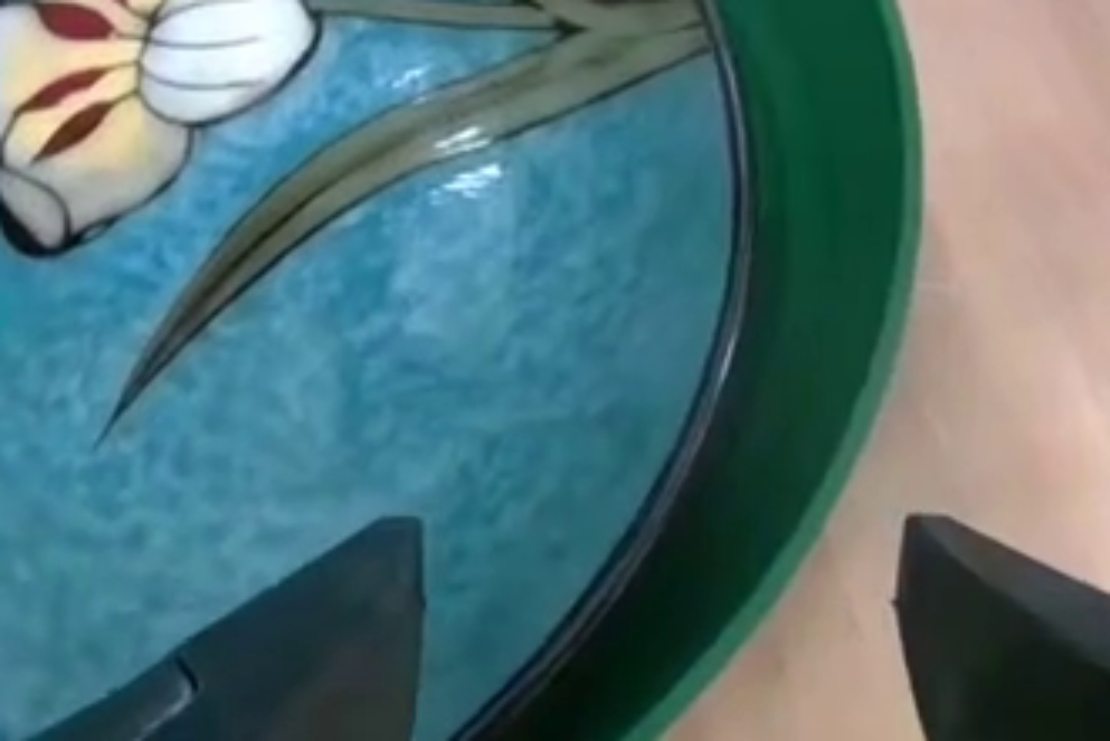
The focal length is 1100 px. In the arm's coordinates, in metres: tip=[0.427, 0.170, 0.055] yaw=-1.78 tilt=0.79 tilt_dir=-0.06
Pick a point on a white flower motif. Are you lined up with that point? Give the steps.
White flower motif: pixel (142, 31)
Where the gripper would land if lowered vertically: (727, 669)
Error right in the image ≈ -0.099 m
Error up in the image ≈ 0.110 m
Image right, in the arm's axes = (cos(yaw), sin(yaw)) = (cos(-1.78), sin(-1.78)) = (-0.208, -0.978)
Image up, in the arm's axes = (-sin(yaw), cos(yaw)) = (0.978, -0.208)
Move = error right × image right + error up × image up = -0.099 × (-0.208, -0.978) + 0.110 × (0.978, -0.208) = (0.128, 0.074) m
Goal = tip + move = (0.427, 0.170) + (0.128, 0.074) = (0.555, 0.244) m
Distance to move = √(0.128² + 0.074²) = 0.148 m
Lined up (within 0.02 m)? 0.148 ≥ 0.02, so no
